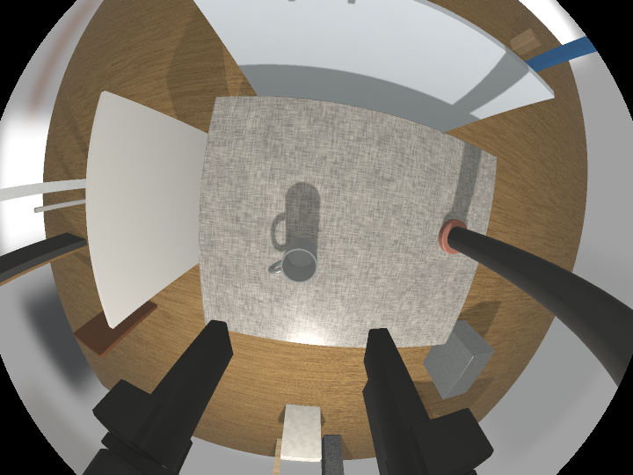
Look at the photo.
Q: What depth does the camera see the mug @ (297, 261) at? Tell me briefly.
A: The mug @ (297, 261) lies at roughly 47.3cm from the camera.
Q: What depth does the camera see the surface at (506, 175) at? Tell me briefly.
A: The surface at (506, 175) lies at roughly 127.3cm from the camera.
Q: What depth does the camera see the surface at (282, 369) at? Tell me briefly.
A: The surface at (282, 369) lies at roughly 166.8cm from the camera.
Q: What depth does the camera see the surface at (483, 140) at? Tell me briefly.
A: The surface at (483, 140) lies at roughly 121.2cm from the camera.
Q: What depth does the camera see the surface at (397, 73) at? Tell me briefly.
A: The surface at (397, 73) lies at roughly 40.6cm from the camera.
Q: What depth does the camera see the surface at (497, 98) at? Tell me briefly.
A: The surface at (497, 98) lies at roughly 32.5cm from the camera.
